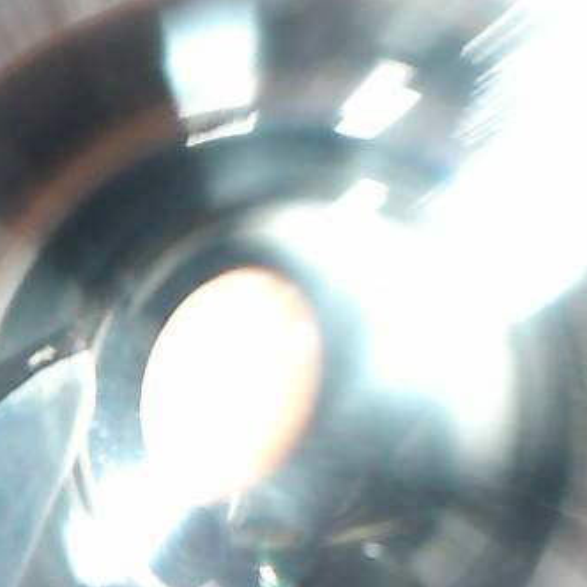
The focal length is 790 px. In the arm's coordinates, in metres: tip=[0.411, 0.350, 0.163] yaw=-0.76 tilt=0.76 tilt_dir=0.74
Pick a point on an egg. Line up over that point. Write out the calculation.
Egg: at (230, 381)
Spot straight below the gripper: (313, 427)
Offset right in the picture: about -0.028 m
Offset up in the picture: about 0.013 m
Picture right, in the arm's axes = (cos(yaw), sin(yaw)) = (cos(-0.76), sin(-0.76)) = (0.725, -0.689)
Picture up, in the arm's axes = (-sin(yaw), cos(yaw)) = (0.689, 0.725)
Move = offset right * picture right + offset up * picture up = -0.028 * (0.725, -0.689) + 0.013 * (0.689, 0.725) = (-0.011, 0.029) m
New position = tip + move = (0.411, 0.350) + (-0.011, 0.029) = (0.400, 0.379) m
Distance to move = sqrt((-0.011)^2 + 0.029^2) = 0.031 m
Lined up already (within 0.02 m)? 0.031 >= 0.02, so no
